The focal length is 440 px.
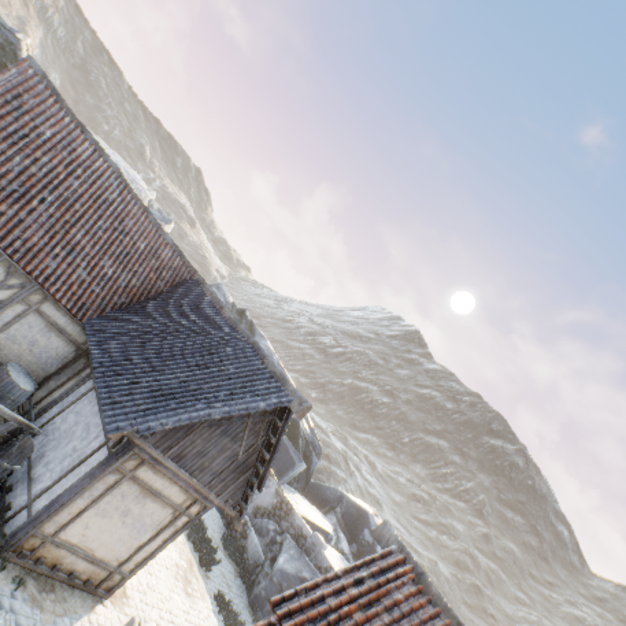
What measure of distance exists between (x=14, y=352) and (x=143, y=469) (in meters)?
4.73

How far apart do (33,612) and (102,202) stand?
367 inches

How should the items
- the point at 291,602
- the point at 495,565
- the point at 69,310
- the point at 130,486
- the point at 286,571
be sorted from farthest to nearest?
the point at 495,565 → the point at 286,571 → the point at 69,310 → the point at 130,486 → the point at 291,602

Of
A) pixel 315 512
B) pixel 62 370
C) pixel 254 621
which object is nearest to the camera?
pixel 62 370

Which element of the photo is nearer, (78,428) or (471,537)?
(78,428)

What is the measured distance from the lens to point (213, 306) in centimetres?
1352

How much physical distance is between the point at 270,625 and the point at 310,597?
2.27ft

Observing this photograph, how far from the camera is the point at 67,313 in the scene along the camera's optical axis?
11.0 metres

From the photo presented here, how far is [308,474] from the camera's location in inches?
1222

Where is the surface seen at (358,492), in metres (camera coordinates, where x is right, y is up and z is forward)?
(5.06, -20.03, 52.10)

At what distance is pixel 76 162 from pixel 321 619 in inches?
456

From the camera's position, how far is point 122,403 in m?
8.85

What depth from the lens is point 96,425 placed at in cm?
978

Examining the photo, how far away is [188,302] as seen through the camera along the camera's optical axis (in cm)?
1343

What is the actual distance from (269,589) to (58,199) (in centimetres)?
1601

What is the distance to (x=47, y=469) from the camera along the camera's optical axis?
9479mm

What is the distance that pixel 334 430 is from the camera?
224 feet

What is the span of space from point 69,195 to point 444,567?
6132 cm

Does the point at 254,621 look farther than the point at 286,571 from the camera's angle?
No

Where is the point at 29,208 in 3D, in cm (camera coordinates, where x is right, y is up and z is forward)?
(-676, 251, 1012)

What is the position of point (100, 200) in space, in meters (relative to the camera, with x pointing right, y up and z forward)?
(-5.98, 3.20, 11.96)

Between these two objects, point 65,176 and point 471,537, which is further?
point 471,537

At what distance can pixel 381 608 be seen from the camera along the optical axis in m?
7.08
